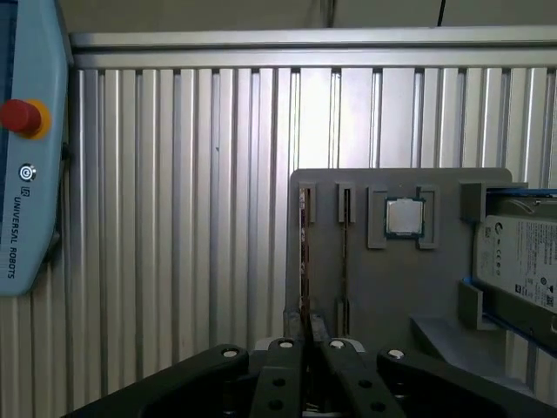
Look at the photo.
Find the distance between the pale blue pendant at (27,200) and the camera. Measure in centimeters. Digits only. 32
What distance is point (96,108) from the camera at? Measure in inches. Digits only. 14
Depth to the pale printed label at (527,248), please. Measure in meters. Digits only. 0.24
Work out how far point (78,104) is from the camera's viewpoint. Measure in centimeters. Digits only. 35
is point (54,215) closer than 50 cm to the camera yes
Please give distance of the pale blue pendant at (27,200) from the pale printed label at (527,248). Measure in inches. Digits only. 17
